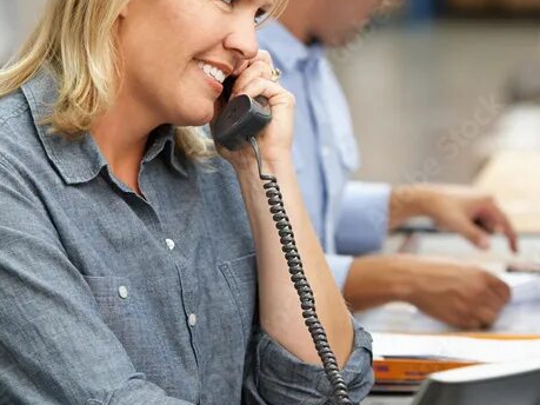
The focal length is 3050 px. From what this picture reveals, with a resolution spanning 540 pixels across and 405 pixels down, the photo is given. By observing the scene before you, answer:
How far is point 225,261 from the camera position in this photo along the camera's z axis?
377 centimetres

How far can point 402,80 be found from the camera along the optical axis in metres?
21.0

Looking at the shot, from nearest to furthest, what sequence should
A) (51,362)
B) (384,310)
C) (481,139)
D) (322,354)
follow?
(51,362), (322,354), (384,310), (481,139)

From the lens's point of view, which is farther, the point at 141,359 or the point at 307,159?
the point at 307,159

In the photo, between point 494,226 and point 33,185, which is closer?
point 33,185

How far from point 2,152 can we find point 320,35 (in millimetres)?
2427

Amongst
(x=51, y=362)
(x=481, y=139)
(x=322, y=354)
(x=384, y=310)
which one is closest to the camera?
(x=51, y=362)

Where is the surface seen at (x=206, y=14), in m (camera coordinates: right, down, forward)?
(-0.07, -0.21, 3.39)

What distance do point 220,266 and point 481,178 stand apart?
3859mm

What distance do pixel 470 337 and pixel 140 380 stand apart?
1615 mm

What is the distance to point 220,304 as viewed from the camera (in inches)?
145

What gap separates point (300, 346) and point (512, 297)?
1.42 metres

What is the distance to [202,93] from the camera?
11.4ft

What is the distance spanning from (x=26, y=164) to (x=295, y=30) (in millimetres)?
2333

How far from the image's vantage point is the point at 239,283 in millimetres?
3782

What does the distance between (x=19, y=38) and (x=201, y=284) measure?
16407mm

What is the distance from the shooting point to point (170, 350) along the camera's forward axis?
3.52m

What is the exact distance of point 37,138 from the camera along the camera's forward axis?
341cm

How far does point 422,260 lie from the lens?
16.4ft

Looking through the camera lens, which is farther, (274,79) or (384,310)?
(384,310)

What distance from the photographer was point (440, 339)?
181 inches

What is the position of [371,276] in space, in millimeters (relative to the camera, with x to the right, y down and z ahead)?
(167, 121, 5038)

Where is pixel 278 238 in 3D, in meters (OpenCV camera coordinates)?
(0.01, 0.04, 3.78)
